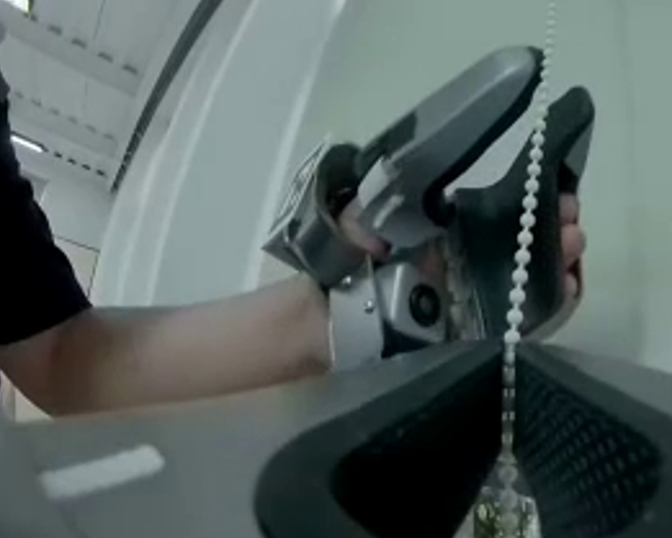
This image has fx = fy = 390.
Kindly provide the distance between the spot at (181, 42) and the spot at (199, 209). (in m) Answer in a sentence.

The actual distance between the spot at (181, 42) and the spot at (199, 209) is close to 2.149m.

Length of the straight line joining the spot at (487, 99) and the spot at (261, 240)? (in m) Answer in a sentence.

The vector from the spot at (487, 99) to the spot at (261, 240) has a length of 0.612m.

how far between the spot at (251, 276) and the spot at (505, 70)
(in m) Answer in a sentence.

The spot at (505, 70) lies at a distance from the spot at (251, 276) of about 0.621m.

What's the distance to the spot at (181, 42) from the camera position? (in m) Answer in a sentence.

The distance from the camera to the spot at (181, 42) comes out to 2.269m.

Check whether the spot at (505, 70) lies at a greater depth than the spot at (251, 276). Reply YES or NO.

NO

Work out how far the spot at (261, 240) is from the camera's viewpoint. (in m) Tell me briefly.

The camera is separated from the spot at (261, 240) by 0.721m.

